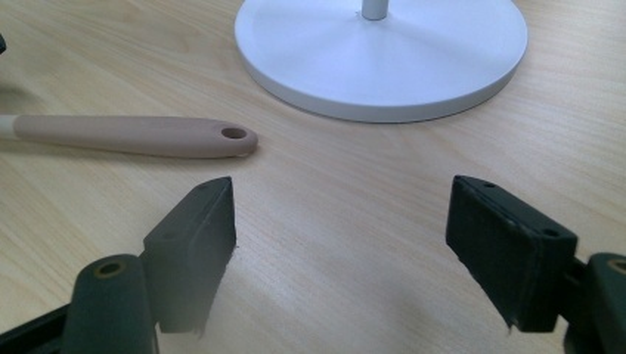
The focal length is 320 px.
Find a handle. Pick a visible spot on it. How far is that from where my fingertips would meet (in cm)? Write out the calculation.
Where the fingertips would meet: pixel (337, 195), depth ≈ 11.2 cm
Handle: pixel (174, 136), depth ≈ 16.9 cm
Ahead = object depth − fingertip depth = 16.9 − 11.2 = 5.7 cm
Right of the fingertips ≈ -8.2 cm
Down from the fingertips ≈ -2.8 cm
Distance = √(ahead² + right² + down²) = √(5.7² + (-8.2)² + (-2.8)²) = 10.4 cm
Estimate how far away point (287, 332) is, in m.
0.122
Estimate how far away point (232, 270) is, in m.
0.138
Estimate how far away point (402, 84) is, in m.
0.189
